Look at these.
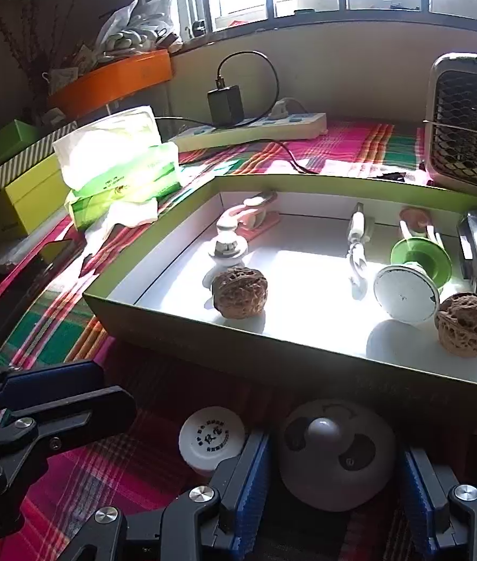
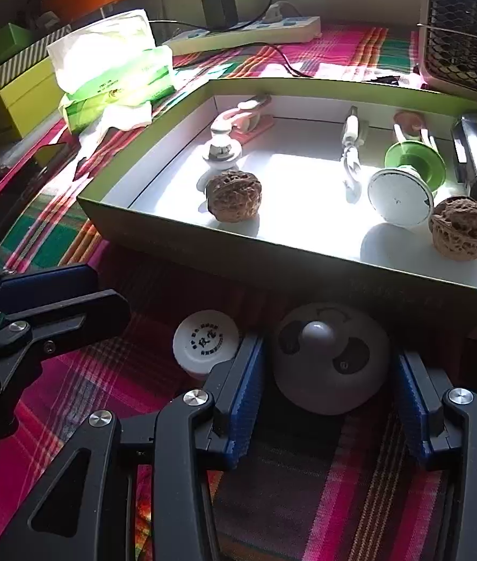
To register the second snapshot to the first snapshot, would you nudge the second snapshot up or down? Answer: down
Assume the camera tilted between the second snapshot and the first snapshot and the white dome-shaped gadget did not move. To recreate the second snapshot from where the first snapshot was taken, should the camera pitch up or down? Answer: down
